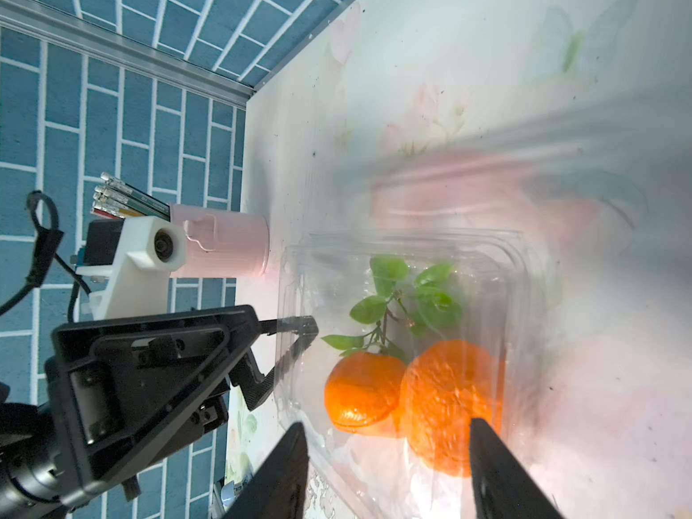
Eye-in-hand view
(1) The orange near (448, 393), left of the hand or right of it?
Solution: right
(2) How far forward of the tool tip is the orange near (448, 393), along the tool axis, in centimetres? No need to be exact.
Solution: 3
